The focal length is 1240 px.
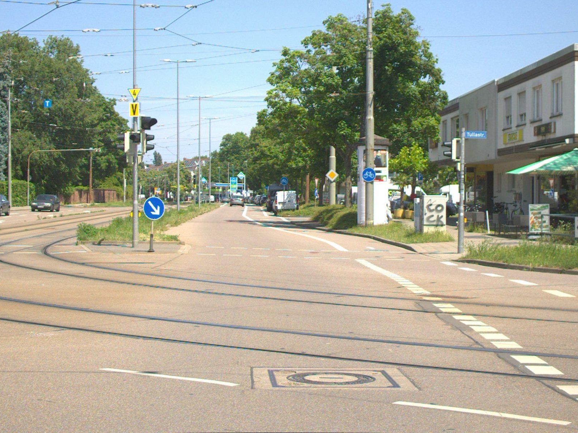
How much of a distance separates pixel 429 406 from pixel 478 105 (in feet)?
195

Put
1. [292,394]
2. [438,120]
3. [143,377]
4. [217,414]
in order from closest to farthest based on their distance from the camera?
[217,414] → [292,394] → [143,377] → [438,120]

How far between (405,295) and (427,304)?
1.32m

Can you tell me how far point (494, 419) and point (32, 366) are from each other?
13.3ft

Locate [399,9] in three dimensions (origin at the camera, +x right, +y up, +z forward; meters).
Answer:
(5.25, 9.78, 58.94)

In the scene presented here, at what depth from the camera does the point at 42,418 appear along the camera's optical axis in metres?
7.78

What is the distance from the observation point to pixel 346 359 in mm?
11188

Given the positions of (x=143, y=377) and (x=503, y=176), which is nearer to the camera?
(x=143, y=377)

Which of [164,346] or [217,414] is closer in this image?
[217,414]

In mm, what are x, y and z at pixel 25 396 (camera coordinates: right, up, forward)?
(-1849, -1251, 8660)

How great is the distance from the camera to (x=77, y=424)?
25.2 ft

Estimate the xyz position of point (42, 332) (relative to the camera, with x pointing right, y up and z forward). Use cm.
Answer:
(-259, -121, 1296)

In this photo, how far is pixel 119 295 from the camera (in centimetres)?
1795

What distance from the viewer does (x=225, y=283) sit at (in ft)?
68.3

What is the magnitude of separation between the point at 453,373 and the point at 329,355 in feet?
5.31

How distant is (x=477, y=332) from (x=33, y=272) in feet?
37.5

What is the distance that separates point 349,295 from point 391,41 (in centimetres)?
4153

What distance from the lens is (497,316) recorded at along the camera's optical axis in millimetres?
15498

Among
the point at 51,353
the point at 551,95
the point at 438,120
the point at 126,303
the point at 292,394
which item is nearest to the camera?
the point at 292,394

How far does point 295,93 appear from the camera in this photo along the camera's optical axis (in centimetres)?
6604

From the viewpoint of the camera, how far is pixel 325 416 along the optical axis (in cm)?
808

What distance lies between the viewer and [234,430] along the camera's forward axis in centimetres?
755

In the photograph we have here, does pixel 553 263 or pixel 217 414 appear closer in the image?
pixel 217 414
